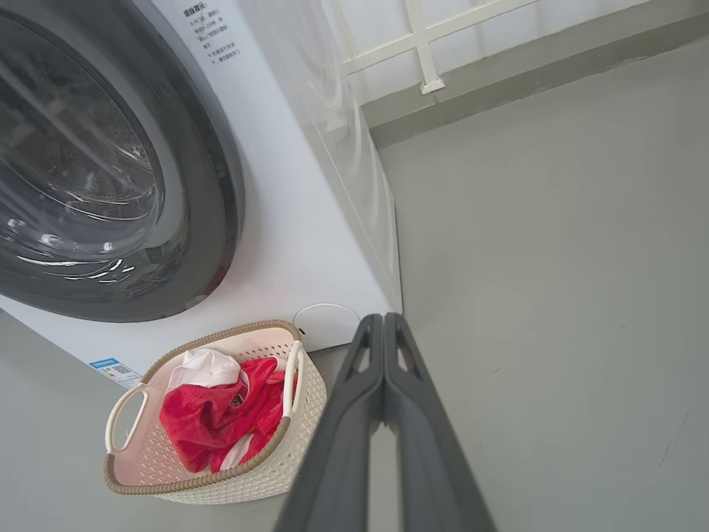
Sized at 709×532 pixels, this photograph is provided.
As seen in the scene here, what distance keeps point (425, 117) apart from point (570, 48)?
454 millimetres

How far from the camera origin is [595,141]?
832mm

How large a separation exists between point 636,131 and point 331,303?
2.617ft

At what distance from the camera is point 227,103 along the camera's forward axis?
0.38m

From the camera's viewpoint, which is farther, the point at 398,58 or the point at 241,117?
the point at 398,58

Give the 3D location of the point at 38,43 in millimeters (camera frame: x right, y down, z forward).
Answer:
(-303, -212, 360)

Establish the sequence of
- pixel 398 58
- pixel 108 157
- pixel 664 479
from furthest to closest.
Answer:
pixel 398 58 → pixel 108 157 → pixel 664 479

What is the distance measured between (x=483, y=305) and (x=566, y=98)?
0.77 meters

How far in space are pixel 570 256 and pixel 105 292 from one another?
747 millimetres

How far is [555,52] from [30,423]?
1.75 m

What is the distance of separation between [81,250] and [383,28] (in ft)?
3.46

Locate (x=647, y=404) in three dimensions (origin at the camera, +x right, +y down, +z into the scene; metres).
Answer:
(0.361, 0.170, 0.412)

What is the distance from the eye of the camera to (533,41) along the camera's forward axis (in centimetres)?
119.6

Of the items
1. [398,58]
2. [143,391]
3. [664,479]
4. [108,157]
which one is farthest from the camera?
[398,58]

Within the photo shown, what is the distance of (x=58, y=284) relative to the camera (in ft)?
1.75

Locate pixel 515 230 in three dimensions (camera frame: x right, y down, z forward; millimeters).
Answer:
(322, -72, 725)

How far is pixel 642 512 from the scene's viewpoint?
34.1 cm

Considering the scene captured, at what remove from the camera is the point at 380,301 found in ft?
1.85

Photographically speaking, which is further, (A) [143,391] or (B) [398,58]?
(B) [398,58]

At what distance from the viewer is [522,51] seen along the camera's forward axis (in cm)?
117.5

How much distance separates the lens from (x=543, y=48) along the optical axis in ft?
3.71

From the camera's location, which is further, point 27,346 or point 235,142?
point 27,346

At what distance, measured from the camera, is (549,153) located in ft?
2.84
